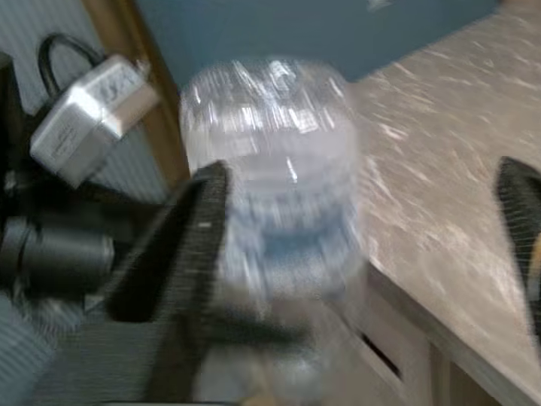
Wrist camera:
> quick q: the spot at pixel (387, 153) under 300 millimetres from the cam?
no
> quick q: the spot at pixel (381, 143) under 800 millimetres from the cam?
yes
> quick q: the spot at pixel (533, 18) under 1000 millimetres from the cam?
yes
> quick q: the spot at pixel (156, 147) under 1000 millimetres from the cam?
yes
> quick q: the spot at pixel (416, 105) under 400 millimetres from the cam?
no
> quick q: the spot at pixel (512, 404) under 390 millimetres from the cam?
yes
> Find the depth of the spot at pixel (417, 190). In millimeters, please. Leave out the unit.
441
